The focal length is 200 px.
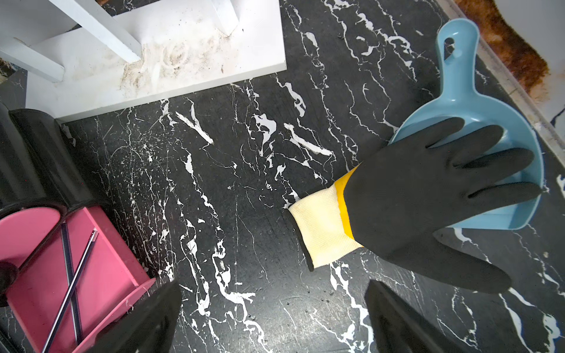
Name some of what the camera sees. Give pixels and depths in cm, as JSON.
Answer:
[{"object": "black glove", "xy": [428, 198], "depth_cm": 20.2}, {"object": "blue scoop", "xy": [459, 61], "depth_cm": 20.8}]

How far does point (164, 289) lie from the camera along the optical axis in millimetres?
82

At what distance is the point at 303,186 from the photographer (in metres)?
0.257

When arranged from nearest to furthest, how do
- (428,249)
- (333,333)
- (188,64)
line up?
(428,249), (333,333), (188,64)

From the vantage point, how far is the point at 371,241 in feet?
0.688

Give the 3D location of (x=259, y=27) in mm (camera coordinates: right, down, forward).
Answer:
(-21, -198, 278)

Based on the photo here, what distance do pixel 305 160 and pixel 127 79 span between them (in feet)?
1.003

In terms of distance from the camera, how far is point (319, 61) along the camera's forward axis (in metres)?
0.271

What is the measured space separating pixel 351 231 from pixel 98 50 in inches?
18.66

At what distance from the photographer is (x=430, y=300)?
21.7 cm

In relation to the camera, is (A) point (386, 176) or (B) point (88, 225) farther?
(B) point (88, 225)

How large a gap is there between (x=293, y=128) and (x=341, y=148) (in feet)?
0.222

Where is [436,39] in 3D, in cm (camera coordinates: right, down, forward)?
(17.4, -13.9, 21.1)

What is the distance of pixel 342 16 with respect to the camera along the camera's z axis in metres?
0.271

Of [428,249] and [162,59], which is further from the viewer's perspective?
[162,59]

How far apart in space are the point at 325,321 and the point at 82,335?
0.345 metres

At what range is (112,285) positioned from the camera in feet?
0.943

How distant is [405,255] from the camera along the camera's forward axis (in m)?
0.199
